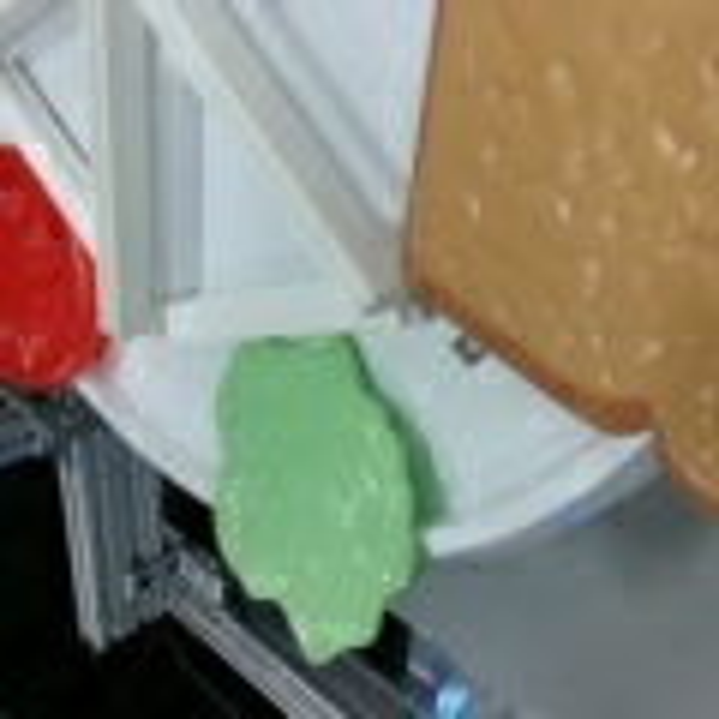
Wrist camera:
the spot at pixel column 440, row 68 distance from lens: 13.1 cm.
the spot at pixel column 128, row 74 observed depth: 18.3 cm.
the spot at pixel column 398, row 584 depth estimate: 18.0 cm.
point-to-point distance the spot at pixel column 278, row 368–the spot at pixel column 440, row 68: 8.7 cm.
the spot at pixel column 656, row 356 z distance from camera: 11.2 cm.
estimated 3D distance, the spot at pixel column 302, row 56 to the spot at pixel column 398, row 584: 10.1 cm.
